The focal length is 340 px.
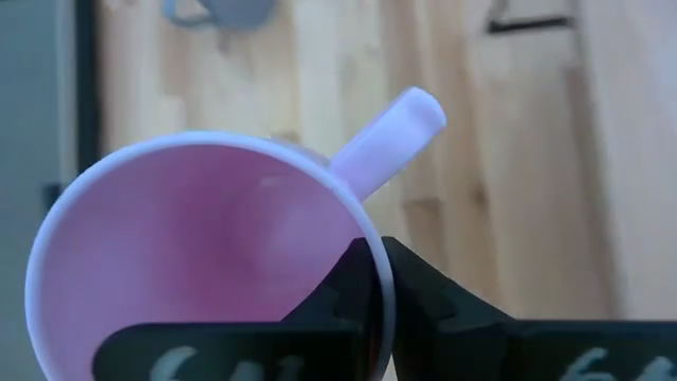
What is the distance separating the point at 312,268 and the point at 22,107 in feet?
1.458

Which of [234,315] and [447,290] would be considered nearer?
[447,290]

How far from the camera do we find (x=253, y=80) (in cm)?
36.8

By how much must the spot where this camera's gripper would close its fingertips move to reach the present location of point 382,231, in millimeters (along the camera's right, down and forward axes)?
(30, 18, 229)

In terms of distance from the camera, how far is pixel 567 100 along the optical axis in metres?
0.332

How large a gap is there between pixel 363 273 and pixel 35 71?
0.501m

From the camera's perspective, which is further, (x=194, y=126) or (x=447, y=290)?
(x=194, y=126)

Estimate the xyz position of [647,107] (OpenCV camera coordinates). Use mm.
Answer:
(291, -82, 323)

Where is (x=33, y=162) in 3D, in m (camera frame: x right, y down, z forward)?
(-0.346, -0.035, 0.380)

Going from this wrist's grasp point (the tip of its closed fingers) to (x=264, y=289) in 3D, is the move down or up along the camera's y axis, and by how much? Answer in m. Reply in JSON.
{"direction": "down", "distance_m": 0.023}

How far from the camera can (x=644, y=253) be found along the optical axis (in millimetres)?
311

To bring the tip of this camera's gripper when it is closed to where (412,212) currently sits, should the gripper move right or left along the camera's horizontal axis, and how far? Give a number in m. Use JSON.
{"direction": "right", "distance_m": 0.059}

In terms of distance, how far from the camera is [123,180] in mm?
95

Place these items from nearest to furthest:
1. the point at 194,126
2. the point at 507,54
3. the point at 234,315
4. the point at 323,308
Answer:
the point at 323,308, the point at 234,315, the point at 507,54, the point at 194,126

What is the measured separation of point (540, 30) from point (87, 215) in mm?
404

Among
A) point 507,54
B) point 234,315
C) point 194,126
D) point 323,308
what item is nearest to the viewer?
point 323,308

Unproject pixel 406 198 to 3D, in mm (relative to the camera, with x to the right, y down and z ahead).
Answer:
(64, 4, 339)

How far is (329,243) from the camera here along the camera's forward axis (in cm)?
14.9

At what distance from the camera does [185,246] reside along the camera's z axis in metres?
0.134

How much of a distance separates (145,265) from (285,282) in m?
0.057

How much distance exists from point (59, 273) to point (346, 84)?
309 millimetres

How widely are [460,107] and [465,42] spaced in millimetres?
68

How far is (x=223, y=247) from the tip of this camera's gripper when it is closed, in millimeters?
73

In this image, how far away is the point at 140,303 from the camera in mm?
114

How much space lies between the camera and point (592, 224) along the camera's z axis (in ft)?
1.044

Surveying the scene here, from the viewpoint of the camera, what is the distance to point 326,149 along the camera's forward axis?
1.154ft

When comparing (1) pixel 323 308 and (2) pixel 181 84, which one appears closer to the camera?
(1) pixel 323 308
